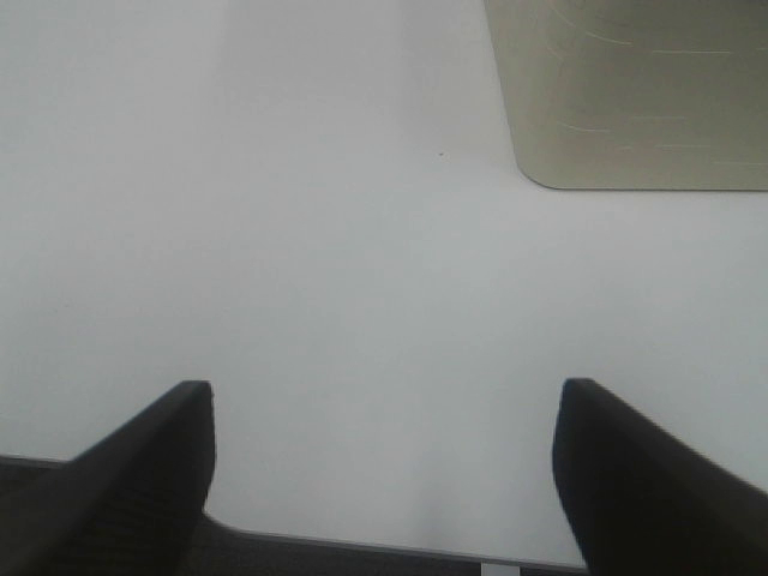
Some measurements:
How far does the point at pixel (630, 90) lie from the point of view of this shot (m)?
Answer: Approx. 0.349 meters.
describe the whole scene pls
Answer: The wrist camera looks down at a mostly bare, pale surface, with two dark gripper fingers at the bottom. A beige-grey object with a rounded corner is partly in view at the top right. Past the near edge of the surface it's dark.
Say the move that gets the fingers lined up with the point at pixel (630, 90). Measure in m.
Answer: 0.147 meters to the right; 0.043 meters up.
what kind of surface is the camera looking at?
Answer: a smooth white tabletop
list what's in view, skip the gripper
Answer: white tabletop, beige-grey object with a rounded corner
